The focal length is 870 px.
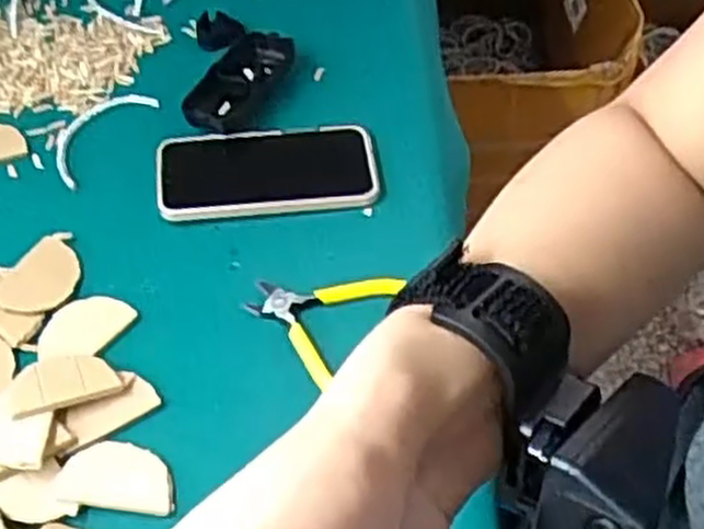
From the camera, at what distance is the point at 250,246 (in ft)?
2.090

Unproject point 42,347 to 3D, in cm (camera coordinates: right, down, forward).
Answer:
(-20.5, 5.5, 56.6)

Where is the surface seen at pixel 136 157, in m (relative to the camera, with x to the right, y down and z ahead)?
(-0.167, -0.083, 0.668)

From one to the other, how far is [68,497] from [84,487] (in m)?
0.011

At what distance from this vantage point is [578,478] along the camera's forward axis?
0.233 meters

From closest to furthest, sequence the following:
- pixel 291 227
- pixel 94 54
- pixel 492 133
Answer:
pixel 291 227, pixel 94 54, pixel 492 133

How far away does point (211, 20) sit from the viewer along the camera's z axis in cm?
75.4

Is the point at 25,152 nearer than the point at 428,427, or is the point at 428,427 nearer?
the point at 428,427

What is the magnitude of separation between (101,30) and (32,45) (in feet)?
0.196

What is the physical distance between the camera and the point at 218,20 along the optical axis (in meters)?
0.754

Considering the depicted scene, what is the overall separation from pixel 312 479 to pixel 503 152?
40.50 inches

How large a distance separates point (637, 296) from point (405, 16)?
2.108 ft

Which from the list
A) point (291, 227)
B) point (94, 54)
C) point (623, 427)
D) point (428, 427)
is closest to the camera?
point (428, 427)

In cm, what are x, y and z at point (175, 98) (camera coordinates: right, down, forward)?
(-14.1, -13.3, 69.5)

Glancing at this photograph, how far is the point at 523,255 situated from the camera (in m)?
0.282

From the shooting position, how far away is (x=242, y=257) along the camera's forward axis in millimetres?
625

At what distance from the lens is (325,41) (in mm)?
842

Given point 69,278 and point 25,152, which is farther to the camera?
point 25,152

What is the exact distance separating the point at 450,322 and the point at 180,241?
0.415 meters

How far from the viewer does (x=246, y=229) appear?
63.9 cm

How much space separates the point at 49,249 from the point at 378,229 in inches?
9.36

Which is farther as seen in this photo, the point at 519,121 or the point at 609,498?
the point at 519,121

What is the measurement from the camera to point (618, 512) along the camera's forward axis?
229 mm
